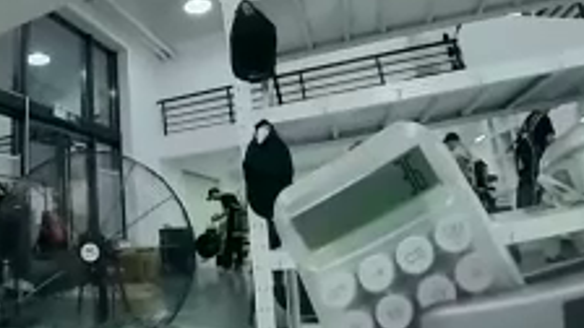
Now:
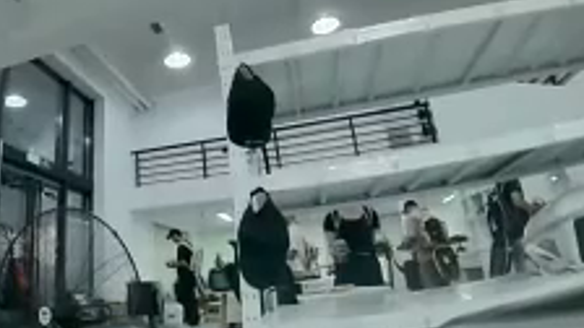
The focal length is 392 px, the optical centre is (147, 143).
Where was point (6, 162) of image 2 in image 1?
[34, 119]
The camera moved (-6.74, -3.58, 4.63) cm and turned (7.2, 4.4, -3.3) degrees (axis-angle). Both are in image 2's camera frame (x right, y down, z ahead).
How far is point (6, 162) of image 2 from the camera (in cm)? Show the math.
Same point in image 1: (34, 119)
Lens distortion: small
Without the rotation = (34, 119) rotated by (-7.2, -4.4, 3.3) degrees = (1, 161)
Shift in x = 1 - 6 = -5 px, too small to triangulate
Depth ~ 516.9 cm
